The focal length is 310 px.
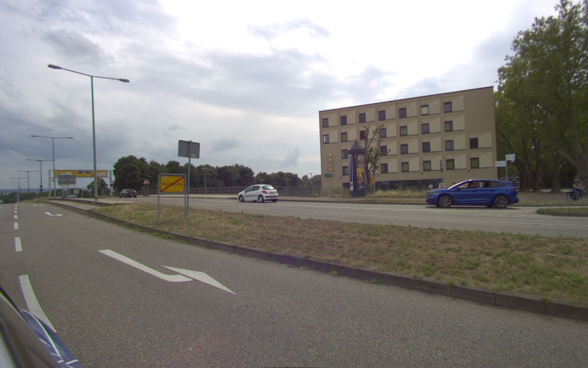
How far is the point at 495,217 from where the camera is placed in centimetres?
1146

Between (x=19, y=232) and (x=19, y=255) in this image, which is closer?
(x=19, y=255)

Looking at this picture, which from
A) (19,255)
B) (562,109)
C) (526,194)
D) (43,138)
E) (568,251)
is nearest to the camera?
(568,251)

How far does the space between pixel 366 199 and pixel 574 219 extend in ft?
53.8

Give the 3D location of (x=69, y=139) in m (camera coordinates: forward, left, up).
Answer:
(53.01, 38.15, 7.28)

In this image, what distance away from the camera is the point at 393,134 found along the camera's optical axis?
4802cm

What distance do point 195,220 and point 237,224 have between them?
2.42m

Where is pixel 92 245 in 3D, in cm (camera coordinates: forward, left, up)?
(803, 517, -159)

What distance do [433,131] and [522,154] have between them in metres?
20.8

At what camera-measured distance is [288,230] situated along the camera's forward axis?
8239 millimetres

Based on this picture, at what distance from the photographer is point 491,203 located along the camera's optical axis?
652 inches

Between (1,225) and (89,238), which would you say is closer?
(89,238)

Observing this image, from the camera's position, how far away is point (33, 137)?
4968 centimetres

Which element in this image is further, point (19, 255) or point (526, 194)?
point (526, 194)

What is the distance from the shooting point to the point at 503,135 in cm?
5899

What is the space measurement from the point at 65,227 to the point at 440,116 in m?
47.0

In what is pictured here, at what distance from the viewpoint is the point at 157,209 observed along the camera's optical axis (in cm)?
1553

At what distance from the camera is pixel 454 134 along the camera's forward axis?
44.7m

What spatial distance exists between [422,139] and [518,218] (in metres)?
38.3

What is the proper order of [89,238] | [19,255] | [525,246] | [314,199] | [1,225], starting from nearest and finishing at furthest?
[525,246], [19,255], [89,238], [1,225], [314,199]

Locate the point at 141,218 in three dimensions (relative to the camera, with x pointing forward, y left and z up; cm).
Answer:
(1261, 609, -144)

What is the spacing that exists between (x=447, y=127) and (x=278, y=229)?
44988 millimetres

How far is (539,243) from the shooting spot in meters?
5.38
